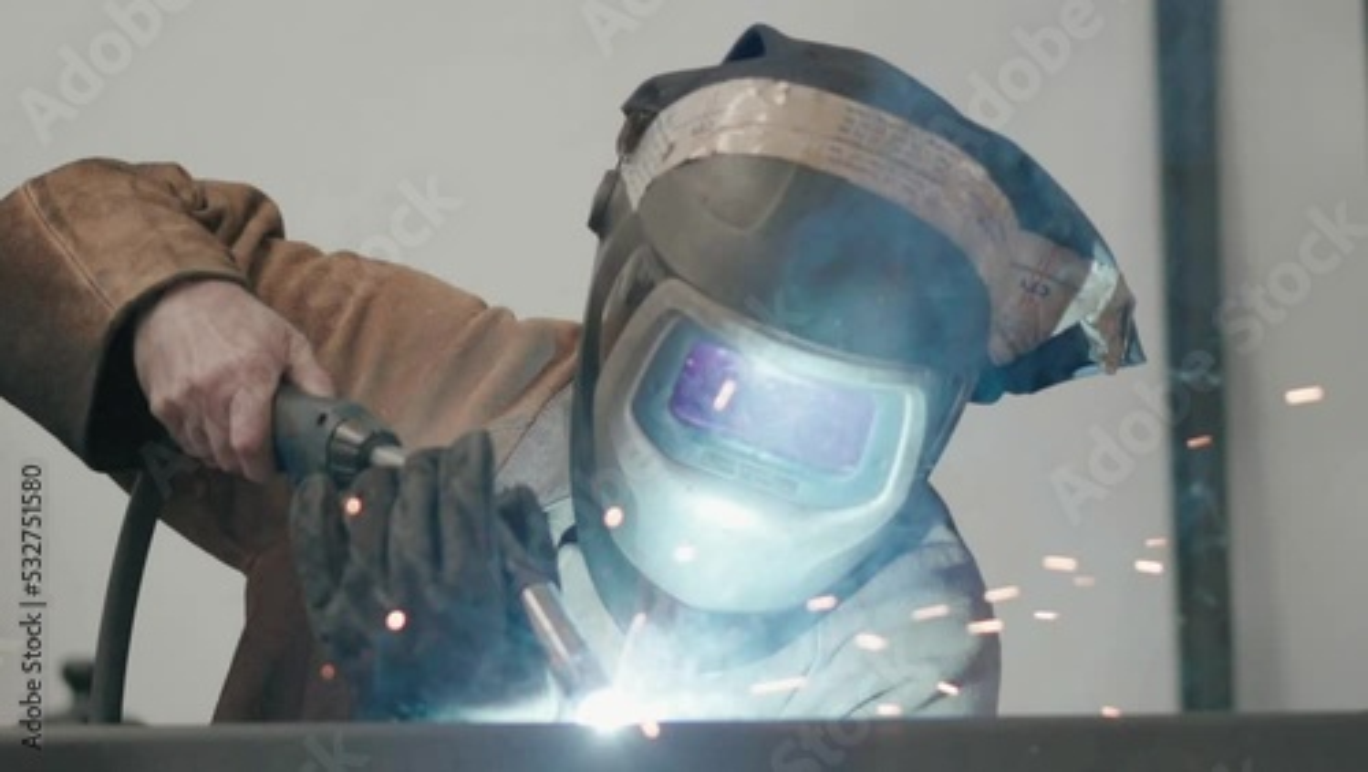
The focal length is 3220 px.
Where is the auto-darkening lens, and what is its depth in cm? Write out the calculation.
Location: (772, 409)
Edges: (677, 379), (868, 439)
Span in pixels = sqrt((868 - 677)^2 + (439 - 379)^2) = 200 px
Actual span ≈ 10.2 cm
Distance = focal length * actual span / span in pixels = 3220 * 10.2 / 200 = 164.2 cm
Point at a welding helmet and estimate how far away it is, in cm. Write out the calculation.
Location: (808, 318)
Edges: (600, 592), (961, 121)
Span in pixels = sqrt((961 - 600)^2 + (592 - 121)^2) = 593 px
Actual span ≈ 30.4 cm
Distance = focal length * actual span / span in pixels = 3220 * 30.4 / 593 = 165.1 cm
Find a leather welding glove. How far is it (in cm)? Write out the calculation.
Location: (425, 581)
Edges: (387, 469), (469, 707)
Span in pixels = sqrt((469 - 387)^2 + (707 - 469)^2) = 252 px
Actual span ≈ 12.8 cm
Distance = focal length * actual span / span in pixels = 3220 * 12.8 / 252 = 163.6 cm
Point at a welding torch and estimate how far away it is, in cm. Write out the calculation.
Location: (376, 444)
Edges: (277, 392), (608, 685)
Span in pixels = sqrt((608 - 277)^2 + (685 - 392)^2) = 442 px
Actual span ≈ 22.7 cm
Distance = focal length * actual span / span in pixels = 3220 * 22.7 / 442 = 165.4 cm
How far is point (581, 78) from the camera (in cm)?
174.4
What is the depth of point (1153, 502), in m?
1.72
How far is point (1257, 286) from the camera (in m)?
1.76
